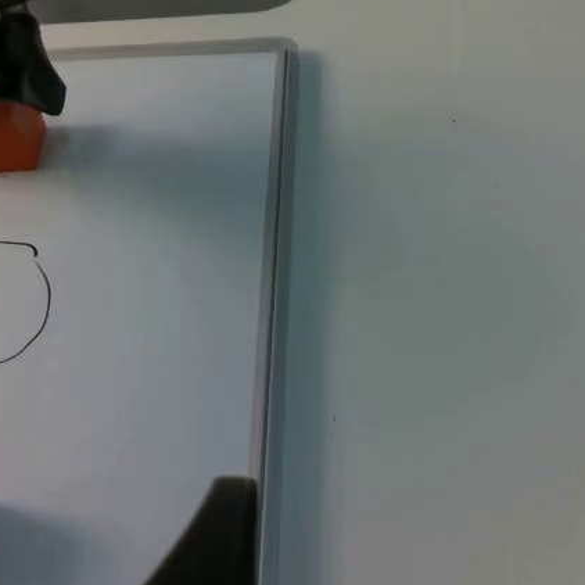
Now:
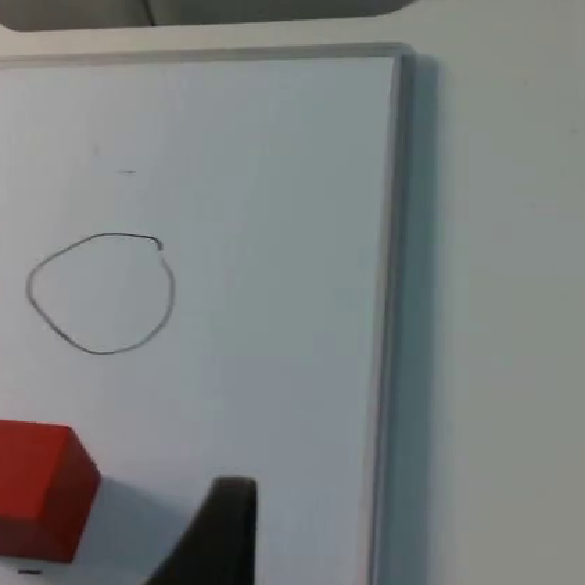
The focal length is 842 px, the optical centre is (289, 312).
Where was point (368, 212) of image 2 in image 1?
[252, 211]
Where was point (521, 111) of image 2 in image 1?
[403, 106]
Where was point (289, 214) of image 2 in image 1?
[171, 215]
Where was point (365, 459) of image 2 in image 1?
[251, 463]
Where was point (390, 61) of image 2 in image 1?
[273, 56]
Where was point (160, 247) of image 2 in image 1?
[35, 253]
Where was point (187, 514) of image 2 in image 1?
[67, 533]
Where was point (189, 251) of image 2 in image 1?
[67, 257]
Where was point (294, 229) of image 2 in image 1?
[177, 230]
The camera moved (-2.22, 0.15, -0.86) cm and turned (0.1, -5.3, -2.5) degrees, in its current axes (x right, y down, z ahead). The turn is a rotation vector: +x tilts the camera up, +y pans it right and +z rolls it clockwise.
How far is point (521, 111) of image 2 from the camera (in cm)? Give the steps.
Same point in image 1: (403, 106)
Lens distortion: small
Corrected for the turn = (403, 106) rotated by (-0.1, 5.3, 2.5) degrees = (493, 111)
Parallax in x = 493 - 521 = -28 px
Pixels from centre = 493 - 289 = 204 px
Depth = (focal length · move right - pixels from centre · move ahead) / parallax = (842 · (-2.22) - 204 · (-0.86)) / (-28) = (-1869.24 - (-175.44)) / (-28) = -1693.8 / (-28) = 60.5 cm
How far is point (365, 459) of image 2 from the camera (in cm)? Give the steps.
Same point in image 1: (251, 463)
Lens distortion: small
Corrected for the turn = (251, 463) rotated by (-0.1, 5.3, 2.5) degrees = (322, 464)
Parallax in x = 322 - 365 = -43 px
Pixels from centre = 322 - 289 = 33 px
Depth = (focal length · move right - pixels from centre · move ahead) / parallax = (842 · (-2.22) - 33 · (-0.86)) / (-43) = (-1869.24 - (-28.38)) / (-43) = -1840.86 / (-43) = 42.8 cm
